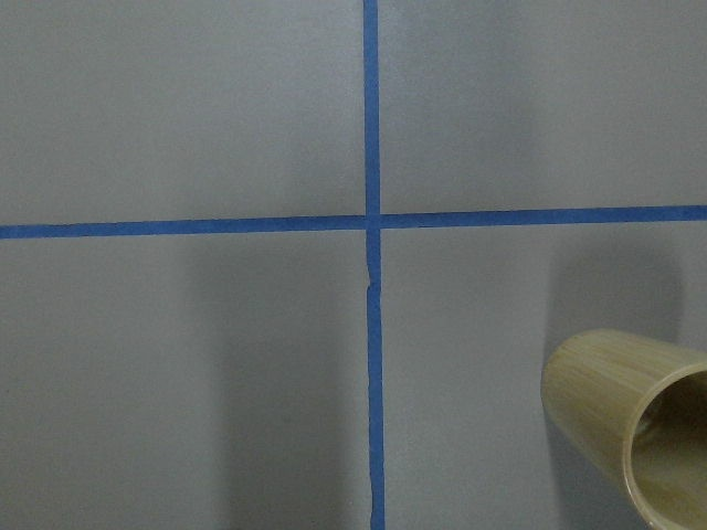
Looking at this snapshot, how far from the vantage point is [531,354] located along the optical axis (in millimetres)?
351

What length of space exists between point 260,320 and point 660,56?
32.9 centimetres

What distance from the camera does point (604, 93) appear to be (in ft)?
1.134

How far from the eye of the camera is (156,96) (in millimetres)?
373

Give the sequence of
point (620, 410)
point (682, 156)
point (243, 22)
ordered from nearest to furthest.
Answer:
point (620, 410), point (682, 156), point (243, 22)

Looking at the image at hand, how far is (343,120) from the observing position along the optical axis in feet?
1.185

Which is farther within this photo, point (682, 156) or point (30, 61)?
point (30, 61)

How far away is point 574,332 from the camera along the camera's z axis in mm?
349

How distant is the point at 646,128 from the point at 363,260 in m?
0.211

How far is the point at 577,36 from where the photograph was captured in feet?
1.139

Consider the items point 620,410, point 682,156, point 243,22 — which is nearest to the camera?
point 620,410

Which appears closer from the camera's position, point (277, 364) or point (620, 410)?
point (620, 410)

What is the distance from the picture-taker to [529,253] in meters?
0.350

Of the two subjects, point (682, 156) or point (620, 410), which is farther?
point (682, 156)

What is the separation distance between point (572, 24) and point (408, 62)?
0.374 ft

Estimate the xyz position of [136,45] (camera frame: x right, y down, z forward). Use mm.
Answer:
(-160, -160, 374)

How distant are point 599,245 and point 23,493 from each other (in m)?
0.457

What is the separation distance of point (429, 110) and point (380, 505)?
279 mm

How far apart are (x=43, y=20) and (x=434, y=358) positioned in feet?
1.252

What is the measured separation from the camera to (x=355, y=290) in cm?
36.1

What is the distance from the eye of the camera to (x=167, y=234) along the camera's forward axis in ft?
1.223

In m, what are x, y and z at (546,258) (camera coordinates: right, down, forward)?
(0.131, -0.003, 0.350)

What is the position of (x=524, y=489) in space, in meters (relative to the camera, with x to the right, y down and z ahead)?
(0.117, 0.156, 0.352)
